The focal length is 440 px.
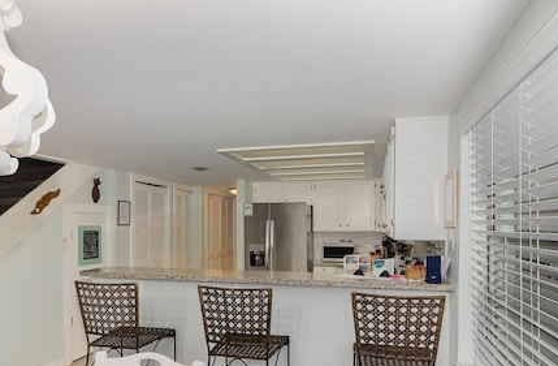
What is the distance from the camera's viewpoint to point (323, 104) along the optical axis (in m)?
2.63

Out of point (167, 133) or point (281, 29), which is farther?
point (167, 133)

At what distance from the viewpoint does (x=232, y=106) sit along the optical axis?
261 cm

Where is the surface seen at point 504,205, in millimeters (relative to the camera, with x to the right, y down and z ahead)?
(958, 101, 1980)

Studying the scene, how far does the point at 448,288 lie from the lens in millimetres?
2646

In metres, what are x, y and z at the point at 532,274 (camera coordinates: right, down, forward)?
(0.87, 0.32, 1.58)

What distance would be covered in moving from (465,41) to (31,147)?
159 cm

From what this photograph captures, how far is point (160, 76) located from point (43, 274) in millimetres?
3069

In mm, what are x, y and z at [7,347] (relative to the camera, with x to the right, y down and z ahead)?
(-2459, 1477, 3658)

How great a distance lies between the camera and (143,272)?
3193mm

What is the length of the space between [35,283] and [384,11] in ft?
13.2

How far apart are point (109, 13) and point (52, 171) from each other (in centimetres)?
360

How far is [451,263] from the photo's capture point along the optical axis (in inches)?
106

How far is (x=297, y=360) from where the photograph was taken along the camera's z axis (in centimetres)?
291

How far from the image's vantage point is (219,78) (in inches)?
84.8

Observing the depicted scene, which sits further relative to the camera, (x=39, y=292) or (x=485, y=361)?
(x=39, y=292)

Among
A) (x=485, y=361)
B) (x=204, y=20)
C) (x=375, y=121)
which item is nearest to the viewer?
(x=204, y=20)

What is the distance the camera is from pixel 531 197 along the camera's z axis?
5.19ft

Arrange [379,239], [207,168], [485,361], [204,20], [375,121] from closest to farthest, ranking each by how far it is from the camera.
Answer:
[204,20] → [485,361] → [375,121] → [207,168] → [379,239]

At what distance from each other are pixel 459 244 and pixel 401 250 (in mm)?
3333

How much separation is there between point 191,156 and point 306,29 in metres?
2.89

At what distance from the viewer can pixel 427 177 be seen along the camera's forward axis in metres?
2.94

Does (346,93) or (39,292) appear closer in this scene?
(346,93)
